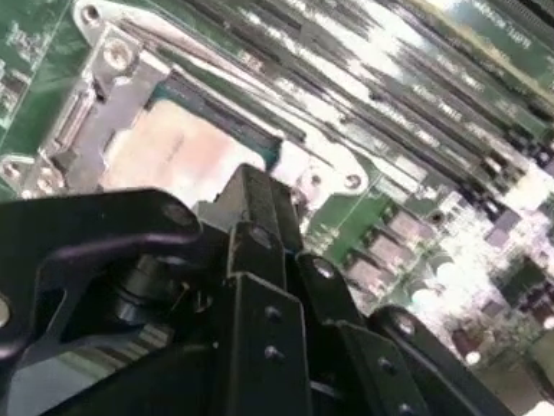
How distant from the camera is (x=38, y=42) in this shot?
0.163m

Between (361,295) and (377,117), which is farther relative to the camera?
(361,295)

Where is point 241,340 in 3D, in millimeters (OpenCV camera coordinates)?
(-5, 19, 81)

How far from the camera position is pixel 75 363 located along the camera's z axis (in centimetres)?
20.9

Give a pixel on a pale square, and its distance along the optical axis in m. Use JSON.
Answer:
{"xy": [176, 154], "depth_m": 0.172}

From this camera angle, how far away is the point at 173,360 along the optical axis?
81 mm

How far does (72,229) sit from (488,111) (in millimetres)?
136

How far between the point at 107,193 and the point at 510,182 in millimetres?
124

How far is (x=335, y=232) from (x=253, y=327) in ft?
0.371

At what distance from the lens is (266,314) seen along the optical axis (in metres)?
0.093

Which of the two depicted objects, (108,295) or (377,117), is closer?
(108,295)

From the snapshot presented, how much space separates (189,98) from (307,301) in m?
0.082

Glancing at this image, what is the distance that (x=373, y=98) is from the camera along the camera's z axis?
176 millimetres

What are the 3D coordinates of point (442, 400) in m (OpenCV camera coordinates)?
(0.030, 0.035, 0.106)

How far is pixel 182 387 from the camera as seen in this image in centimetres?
7.7

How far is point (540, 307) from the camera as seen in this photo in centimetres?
20.6

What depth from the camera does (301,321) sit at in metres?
0.095

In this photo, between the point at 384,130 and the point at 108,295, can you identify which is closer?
the point at 108,295
